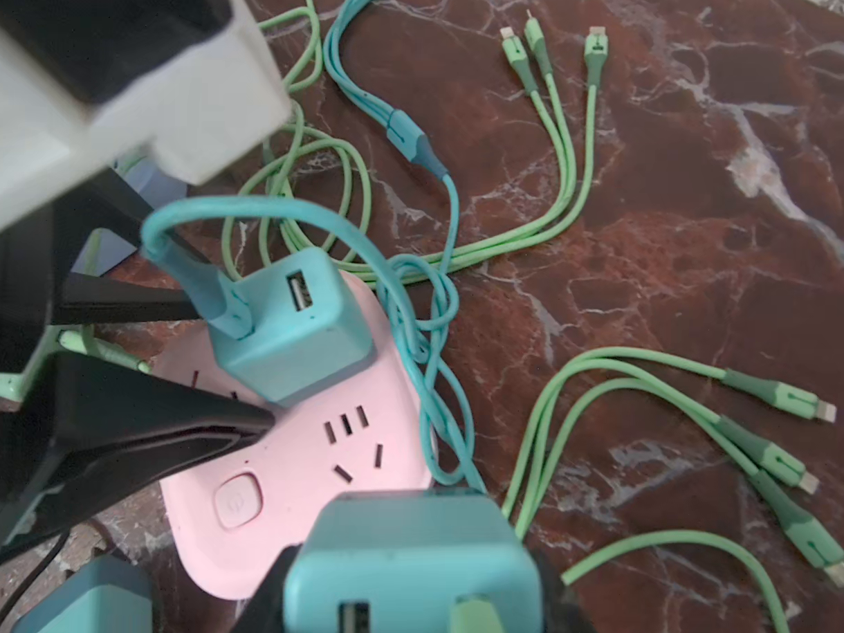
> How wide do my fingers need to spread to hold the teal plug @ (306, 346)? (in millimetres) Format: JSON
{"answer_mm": 41}
